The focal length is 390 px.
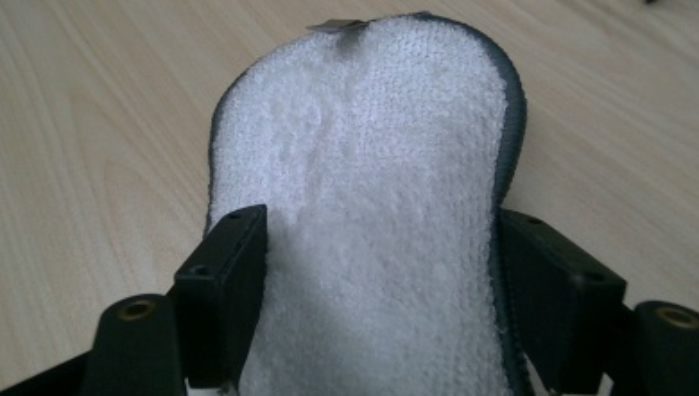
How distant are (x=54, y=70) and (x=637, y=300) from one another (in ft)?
0.753

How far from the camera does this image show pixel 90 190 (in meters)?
0.138

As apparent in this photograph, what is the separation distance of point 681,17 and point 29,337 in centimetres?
24.7

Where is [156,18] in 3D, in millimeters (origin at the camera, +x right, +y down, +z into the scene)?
(-86, -80, 171)

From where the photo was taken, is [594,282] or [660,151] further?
[660,151]

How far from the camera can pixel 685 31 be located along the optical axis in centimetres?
14.2

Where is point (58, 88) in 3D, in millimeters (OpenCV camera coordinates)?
(-122, -46, 160)

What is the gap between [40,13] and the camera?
18.1cm

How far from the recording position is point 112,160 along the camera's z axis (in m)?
0.143

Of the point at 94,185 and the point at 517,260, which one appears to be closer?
the point at 517,260

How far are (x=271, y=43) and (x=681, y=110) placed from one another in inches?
5.78

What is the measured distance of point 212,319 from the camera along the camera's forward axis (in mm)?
67

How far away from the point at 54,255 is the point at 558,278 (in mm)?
150

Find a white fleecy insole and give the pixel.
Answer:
[364, 196]

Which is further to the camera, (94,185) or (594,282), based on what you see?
(94,185)

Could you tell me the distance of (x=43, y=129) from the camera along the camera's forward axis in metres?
0.151

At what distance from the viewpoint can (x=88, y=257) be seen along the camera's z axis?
0.128 meters

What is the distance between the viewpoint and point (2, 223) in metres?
0.136
